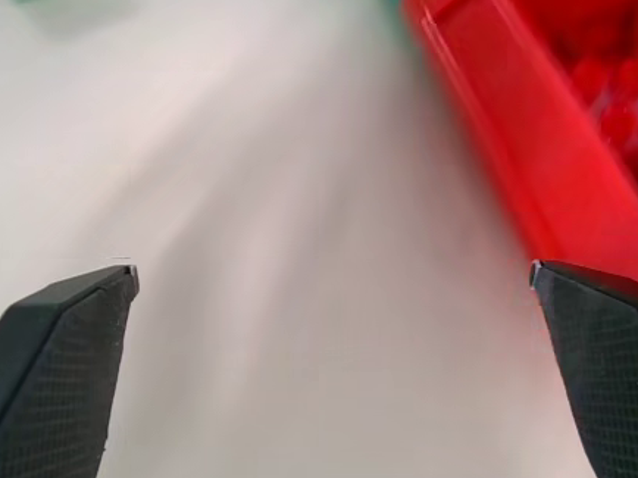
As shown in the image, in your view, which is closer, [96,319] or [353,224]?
[96,319]

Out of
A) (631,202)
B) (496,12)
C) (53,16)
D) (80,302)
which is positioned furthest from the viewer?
(53,16)

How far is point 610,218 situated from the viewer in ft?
0.431

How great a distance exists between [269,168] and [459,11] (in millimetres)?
72

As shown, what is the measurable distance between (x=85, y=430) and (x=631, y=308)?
74 mm

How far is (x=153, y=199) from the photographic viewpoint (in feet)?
0.559

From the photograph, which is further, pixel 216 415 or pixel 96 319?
pixel 216 415

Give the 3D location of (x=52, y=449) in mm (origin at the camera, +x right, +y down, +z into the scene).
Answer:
(-32, 25, 68)

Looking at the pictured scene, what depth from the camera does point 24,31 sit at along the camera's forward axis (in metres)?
0.195

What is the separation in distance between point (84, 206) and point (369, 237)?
0.083 m

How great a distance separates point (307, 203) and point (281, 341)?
4.5 centimetres

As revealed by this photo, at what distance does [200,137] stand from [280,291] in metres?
0.059

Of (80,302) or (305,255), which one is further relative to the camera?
(305,255)

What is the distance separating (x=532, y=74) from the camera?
0.151 meters

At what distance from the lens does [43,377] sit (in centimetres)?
6.7

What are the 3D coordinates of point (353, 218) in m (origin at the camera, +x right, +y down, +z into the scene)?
(0.010, -0.006, 0.176)

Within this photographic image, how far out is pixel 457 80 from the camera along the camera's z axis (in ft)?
0.543

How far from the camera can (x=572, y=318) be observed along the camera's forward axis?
0.299 ft

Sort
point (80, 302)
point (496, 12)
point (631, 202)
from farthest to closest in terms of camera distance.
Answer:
point (496, 12) → point (631, 202) → point (80, 302)

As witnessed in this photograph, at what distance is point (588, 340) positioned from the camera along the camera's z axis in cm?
8.5

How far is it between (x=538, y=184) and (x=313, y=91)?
86 mm

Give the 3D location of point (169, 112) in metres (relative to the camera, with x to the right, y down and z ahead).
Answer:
(-0.048, -0.041, 0.188)

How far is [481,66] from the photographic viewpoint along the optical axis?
0.531 feet
